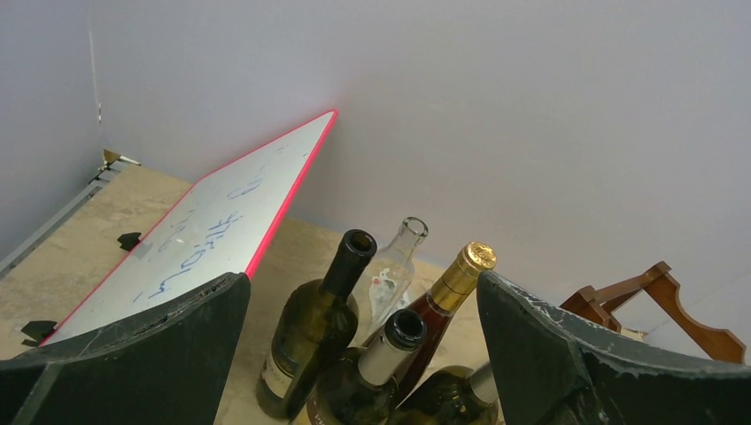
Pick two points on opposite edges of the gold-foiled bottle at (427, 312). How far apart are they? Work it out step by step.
Real span ≈ 3.7 cm
Endpoints: (413, 302), (447, 325)
Span in pixels = √((447 − 413)² + (325 − 302)²) = 41 px
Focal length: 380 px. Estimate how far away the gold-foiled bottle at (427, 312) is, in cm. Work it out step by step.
Distance from the camera = focal length × real span ÷ span in pixels = 380 × 3.7 ÷ 41 = 34.3 cm
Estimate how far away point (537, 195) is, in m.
0.630
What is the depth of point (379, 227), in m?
0.712
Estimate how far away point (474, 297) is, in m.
0.734
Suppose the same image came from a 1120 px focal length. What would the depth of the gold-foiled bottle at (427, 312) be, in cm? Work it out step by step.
Distance from the camera = focal length × real span ÷ span in pixels = 1120 × 3.7 ÷ 41 = 101.1 cm
